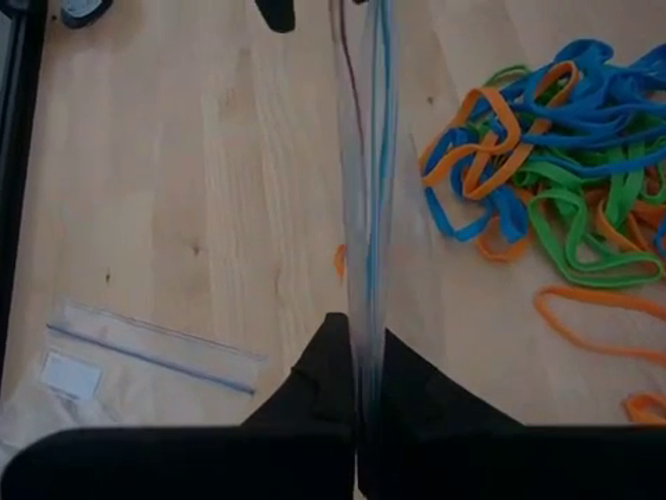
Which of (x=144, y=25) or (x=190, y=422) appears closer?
(x=190, y=422)

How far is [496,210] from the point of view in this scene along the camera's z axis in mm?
229

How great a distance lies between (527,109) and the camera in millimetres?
214

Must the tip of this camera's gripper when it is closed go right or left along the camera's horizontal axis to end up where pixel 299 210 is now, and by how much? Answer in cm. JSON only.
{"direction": "left", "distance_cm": 2.7}

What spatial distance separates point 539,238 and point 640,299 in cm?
5.0

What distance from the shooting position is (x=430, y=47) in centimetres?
28.9

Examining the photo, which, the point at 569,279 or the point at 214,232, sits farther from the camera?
the point at 214,232

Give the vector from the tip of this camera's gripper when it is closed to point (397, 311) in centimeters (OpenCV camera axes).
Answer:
(2.8, 1.3, 13.1)

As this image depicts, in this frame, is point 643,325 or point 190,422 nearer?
point 643,325

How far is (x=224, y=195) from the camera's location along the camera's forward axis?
0.979 feet

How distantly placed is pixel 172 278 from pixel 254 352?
79 mm

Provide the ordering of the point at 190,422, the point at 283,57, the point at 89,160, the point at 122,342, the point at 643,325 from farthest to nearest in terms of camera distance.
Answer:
1. the point at 89,160
2. the point at 283,57
3. the point at 122,342
4. the point at 190,422
5. the point at 643,325

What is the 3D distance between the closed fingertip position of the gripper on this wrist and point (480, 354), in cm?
13.4

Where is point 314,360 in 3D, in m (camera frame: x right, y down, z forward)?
(-0.003, 0.019, 0.078)

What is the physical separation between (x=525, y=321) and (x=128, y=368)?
9.11 inches

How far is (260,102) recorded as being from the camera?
0.32 metres

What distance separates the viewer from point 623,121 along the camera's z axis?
0.20 m

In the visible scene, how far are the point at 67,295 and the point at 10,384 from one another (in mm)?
70

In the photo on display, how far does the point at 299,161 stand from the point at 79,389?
20.3cm

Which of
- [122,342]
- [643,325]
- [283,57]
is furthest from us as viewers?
[283,57]

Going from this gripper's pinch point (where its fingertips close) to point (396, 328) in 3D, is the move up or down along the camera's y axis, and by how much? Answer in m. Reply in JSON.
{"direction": "down", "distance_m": 0.021}

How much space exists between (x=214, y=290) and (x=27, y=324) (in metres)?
0.15

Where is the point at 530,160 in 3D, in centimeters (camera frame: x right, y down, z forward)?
(9.4, -4.3, 21.7)

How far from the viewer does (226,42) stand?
0.35 meters

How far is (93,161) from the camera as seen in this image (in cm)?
34.6

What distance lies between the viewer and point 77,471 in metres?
0.04

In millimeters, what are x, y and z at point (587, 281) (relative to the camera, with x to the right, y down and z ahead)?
(120, 15, 216)
